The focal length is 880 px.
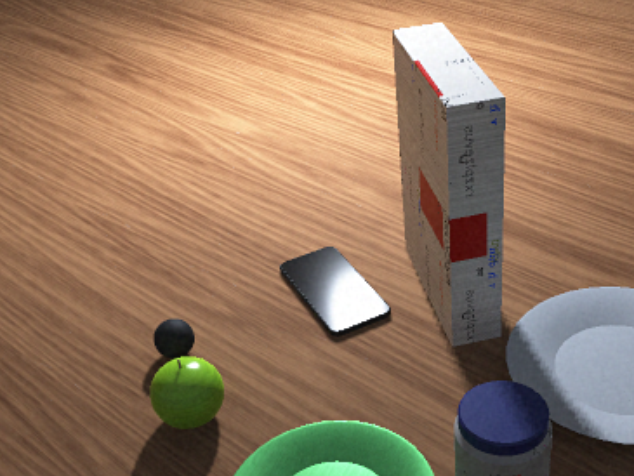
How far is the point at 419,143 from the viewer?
89.3cm

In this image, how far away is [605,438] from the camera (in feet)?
2.51

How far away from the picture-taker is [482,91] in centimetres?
78.2

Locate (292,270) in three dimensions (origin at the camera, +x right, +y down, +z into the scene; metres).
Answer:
(-0.028, 0.039, 1.052)

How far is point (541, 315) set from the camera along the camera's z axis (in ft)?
3.02

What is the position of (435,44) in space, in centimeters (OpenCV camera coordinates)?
(11.8, -19.3, 88.0)

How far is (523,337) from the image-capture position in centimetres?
89.4

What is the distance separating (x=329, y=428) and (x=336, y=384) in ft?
0.25

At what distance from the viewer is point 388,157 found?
4.170 feet

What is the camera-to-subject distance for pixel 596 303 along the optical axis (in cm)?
93.0

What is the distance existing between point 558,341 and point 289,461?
0.31 meters

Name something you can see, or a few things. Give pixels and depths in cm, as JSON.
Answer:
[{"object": "plate", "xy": [627, 365], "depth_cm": 85.8}, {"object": "jar", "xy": [502, 454], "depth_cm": 66.7}, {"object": "ball", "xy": [174, 337], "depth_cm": 92.9}]

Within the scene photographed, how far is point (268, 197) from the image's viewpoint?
47.79 inches
